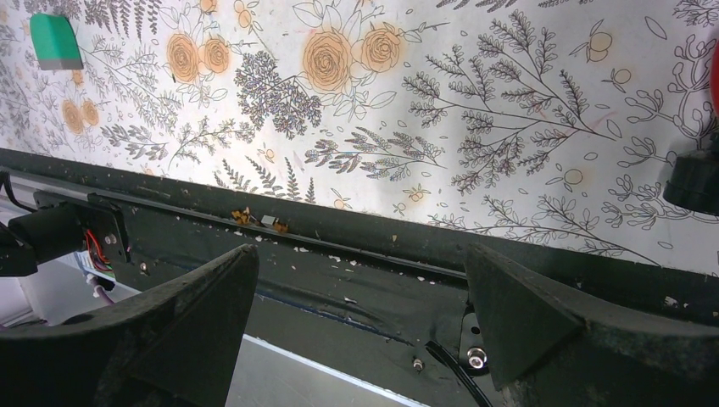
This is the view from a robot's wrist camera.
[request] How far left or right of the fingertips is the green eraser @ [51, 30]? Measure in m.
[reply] 0.308 metres to the left.
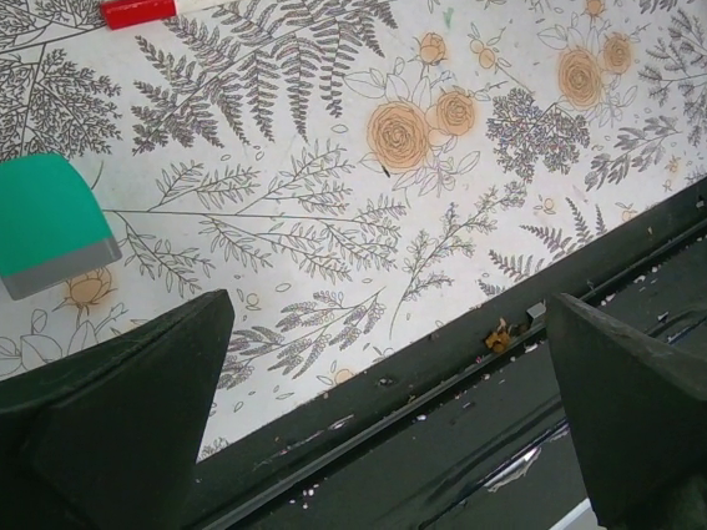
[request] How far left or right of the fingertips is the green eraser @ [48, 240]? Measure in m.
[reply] 0.137 metres to the left.
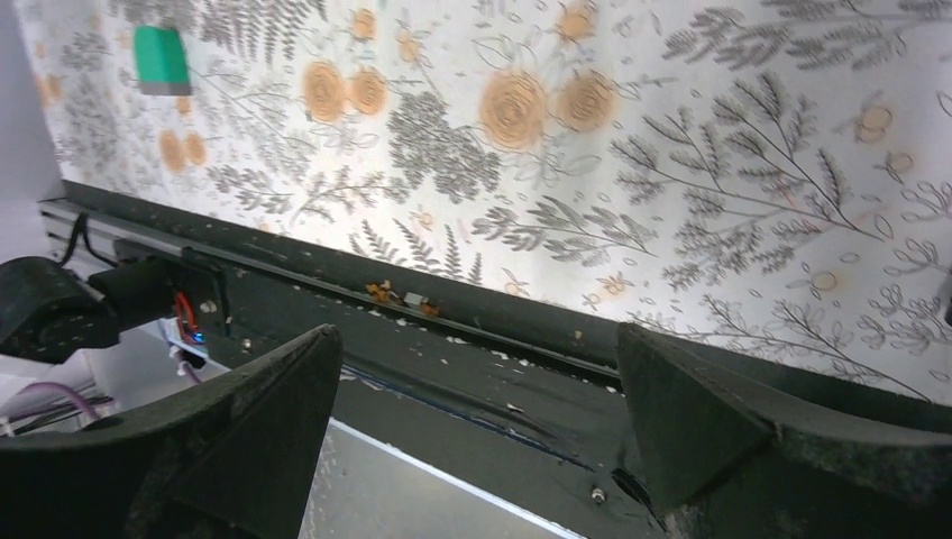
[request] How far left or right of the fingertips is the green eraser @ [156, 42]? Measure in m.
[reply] 0.258 metres to the left.
